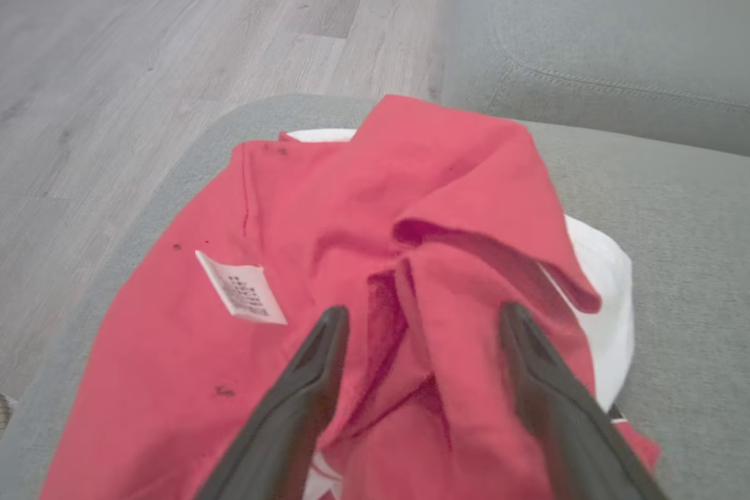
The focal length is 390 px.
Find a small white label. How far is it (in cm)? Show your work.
Location: (238, 280)
Opposite edges: (221, 299), (264, 275)
Size in the image = √((264 − 221)² + (299 − 275)²) = 49 px
True size ≈ 1.8 cm
Depth = focal length × true size ÷ size in the image = 390 × 1.8 ÷ 49 = 14.3 cm
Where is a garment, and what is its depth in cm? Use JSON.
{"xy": [420, 211], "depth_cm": 10.8}
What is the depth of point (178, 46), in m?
0.975
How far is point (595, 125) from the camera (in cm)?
42.5
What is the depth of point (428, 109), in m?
0.165
